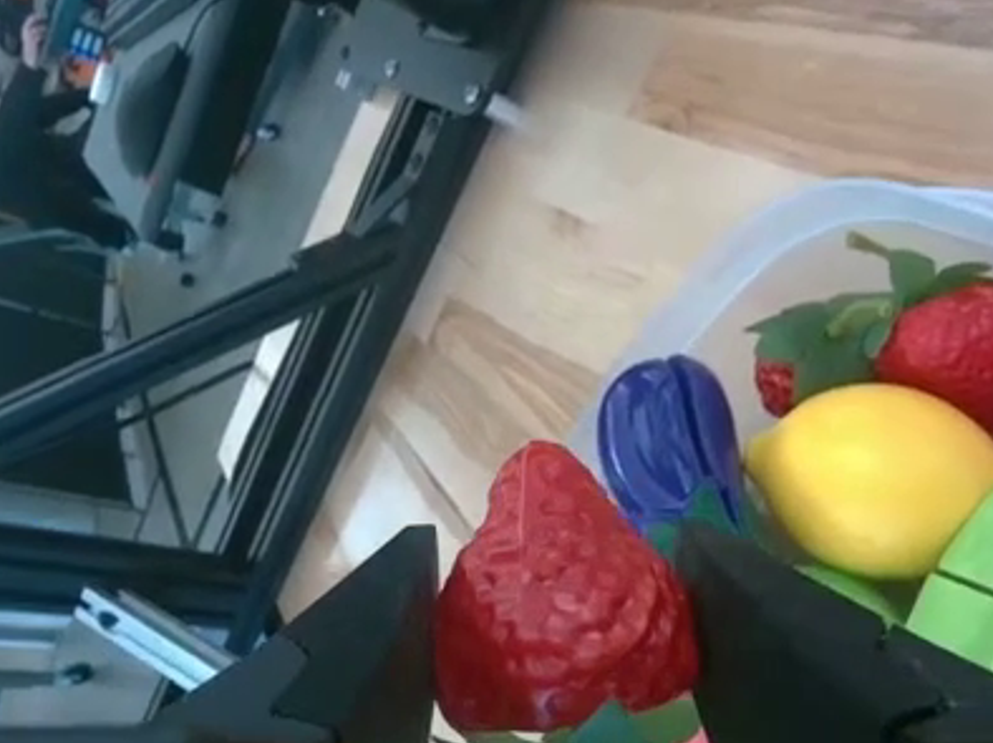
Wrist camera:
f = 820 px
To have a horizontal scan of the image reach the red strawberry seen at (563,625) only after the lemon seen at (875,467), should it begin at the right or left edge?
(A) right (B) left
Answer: A
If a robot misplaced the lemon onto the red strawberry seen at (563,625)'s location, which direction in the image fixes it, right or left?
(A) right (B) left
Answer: A
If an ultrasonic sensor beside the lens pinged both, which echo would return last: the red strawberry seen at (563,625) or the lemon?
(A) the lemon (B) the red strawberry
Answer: A
